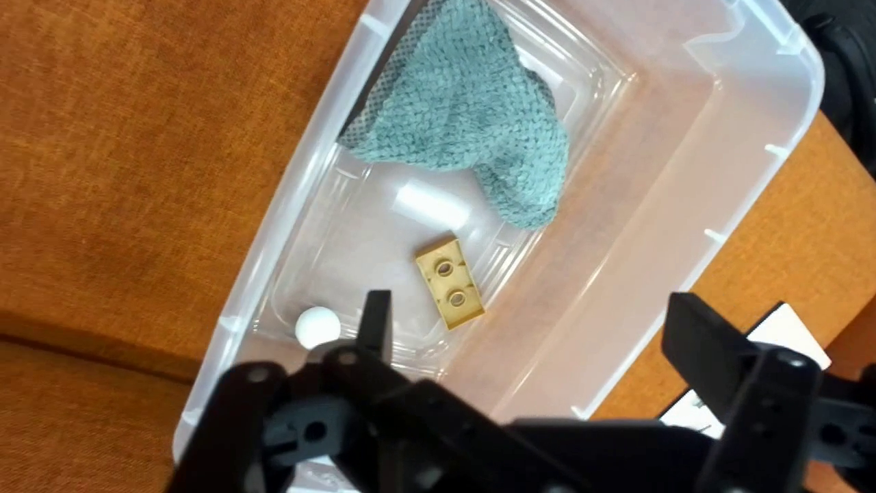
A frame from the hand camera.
- Can you estimate how wide the white ball located at <318, 327> actually is?
- about 3.8 cm
- depth of the white ball located at <318, 327>
- about 41.8 cm
